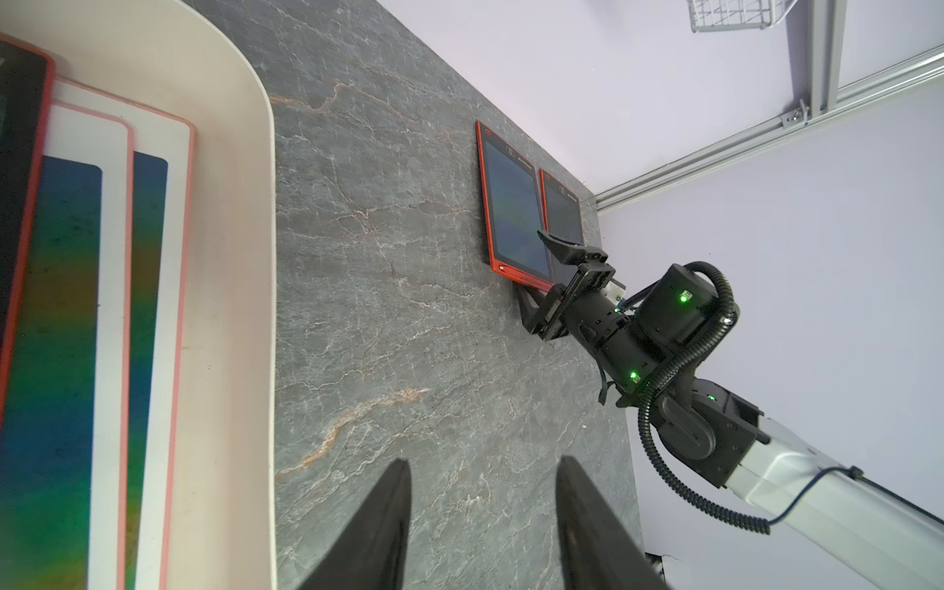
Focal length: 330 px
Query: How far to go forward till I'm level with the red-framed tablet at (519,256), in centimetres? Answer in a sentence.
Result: The red-framed tablet at (519,256) is 39.0 cm ahead.
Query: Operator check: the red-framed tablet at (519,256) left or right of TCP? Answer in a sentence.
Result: I'm going with right.
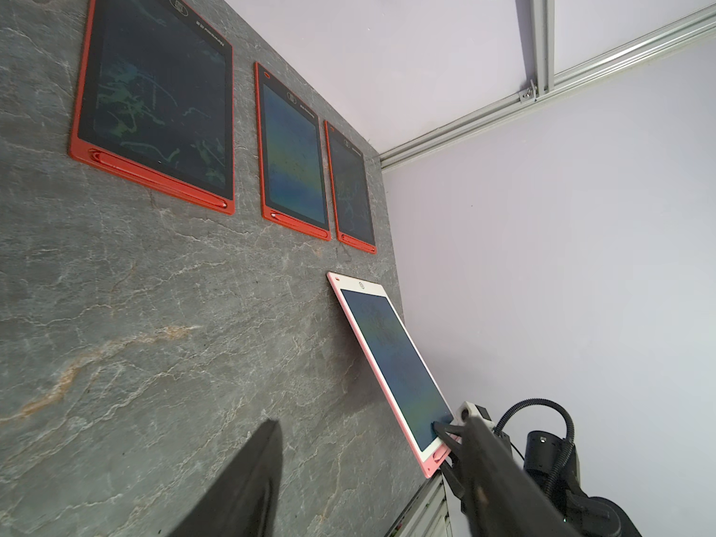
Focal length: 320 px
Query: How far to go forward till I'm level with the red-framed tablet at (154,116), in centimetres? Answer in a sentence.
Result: The red-framed tablet at (154,116) is 25.8 cm ahead.
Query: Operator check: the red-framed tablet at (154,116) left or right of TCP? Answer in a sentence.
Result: I'm going with left.
